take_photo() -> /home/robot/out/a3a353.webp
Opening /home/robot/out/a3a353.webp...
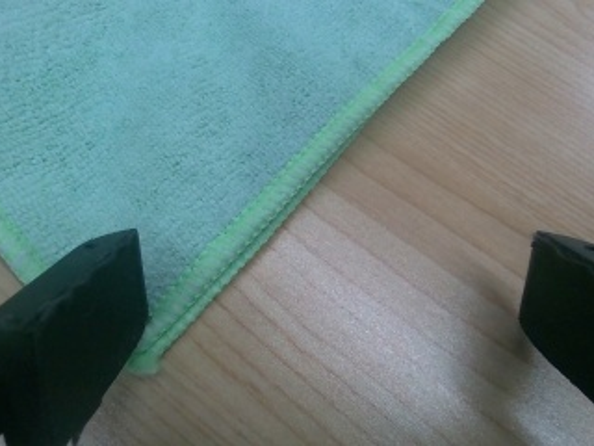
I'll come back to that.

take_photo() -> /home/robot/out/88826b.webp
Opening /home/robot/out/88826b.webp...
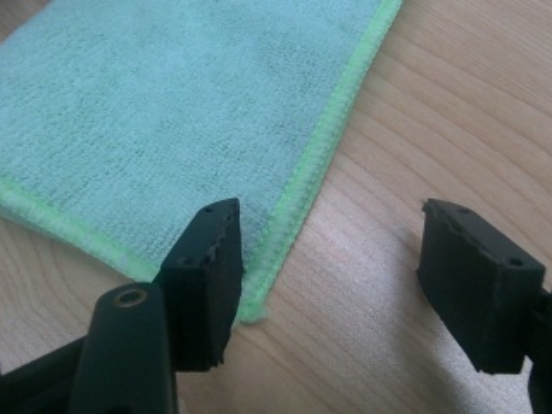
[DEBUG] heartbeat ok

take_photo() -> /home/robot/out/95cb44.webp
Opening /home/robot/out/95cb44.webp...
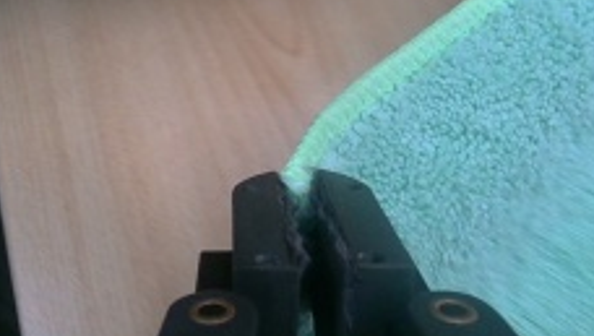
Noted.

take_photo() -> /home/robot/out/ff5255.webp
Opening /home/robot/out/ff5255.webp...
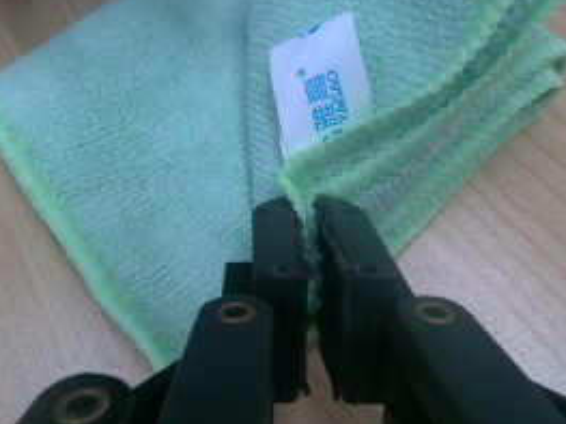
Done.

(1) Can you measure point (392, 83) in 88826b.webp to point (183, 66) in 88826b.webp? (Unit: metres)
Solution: 0.074 m
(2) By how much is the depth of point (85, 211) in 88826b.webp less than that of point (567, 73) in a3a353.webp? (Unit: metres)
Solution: 0.032 m
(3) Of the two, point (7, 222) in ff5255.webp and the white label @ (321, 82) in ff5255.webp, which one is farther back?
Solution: point (7, 222) in ff5255.webp
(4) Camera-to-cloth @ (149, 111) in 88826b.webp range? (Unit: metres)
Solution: 0.121 m
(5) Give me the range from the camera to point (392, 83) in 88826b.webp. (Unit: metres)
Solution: 0.134 m
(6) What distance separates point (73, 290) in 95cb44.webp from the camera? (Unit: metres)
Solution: 0.148 m
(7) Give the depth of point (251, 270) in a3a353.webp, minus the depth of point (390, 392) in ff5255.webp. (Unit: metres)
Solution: 0.032 m
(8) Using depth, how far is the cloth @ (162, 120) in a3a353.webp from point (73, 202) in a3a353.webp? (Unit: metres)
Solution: 0.036 m
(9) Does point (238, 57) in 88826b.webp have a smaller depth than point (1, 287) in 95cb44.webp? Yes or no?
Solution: yes
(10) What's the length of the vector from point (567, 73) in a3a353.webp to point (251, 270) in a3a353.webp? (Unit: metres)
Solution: 0.125 m
